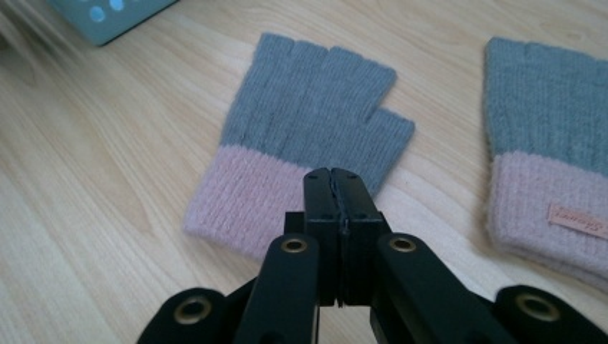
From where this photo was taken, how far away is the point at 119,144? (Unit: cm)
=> 18.9 cm
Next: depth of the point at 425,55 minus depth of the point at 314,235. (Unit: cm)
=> 14.3 cm
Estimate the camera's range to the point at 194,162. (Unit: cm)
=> 18.3 cm
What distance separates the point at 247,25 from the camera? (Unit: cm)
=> 23.4 cm
